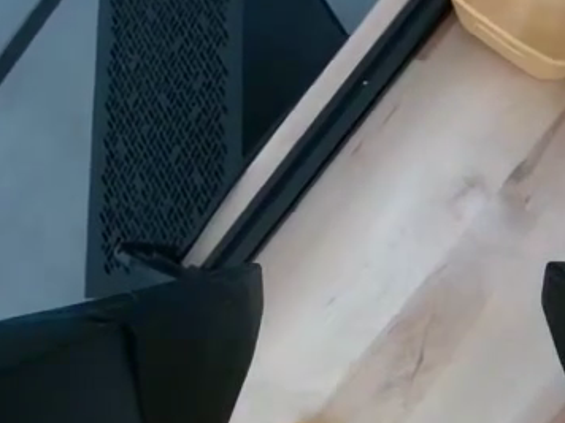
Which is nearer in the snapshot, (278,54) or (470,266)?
(470,266)

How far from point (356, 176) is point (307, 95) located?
0.06 meters

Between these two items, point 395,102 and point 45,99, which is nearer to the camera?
point 395,102

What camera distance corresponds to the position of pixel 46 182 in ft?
4.82

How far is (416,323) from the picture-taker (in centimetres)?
30.1

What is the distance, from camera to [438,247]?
30.1 centimetres

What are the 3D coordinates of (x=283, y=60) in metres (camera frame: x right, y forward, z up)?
(0.004, 0.794, 0.233)

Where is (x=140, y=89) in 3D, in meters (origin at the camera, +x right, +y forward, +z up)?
(-0.189, 0.725, 0.166)

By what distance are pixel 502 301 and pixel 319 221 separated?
0.402 feet

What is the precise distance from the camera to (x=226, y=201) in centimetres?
34.7

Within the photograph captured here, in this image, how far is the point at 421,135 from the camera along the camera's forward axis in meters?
0.31

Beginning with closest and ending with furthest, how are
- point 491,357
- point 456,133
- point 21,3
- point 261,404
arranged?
1. point 491,357
2. point 456,133
3. point 261,404
4. point 21,3

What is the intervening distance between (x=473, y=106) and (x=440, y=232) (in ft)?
0.26

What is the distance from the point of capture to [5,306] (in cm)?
147.2

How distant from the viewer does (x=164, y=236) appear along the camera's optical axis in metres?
0.68

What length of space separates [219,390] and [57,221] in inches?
57.60

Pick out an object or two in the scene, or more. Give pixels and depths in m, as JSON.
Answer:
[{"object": "pale orange tray", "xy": [540, 5], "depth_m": 0.290}]

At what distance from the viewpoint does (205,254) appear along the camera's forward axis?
34.6 cm
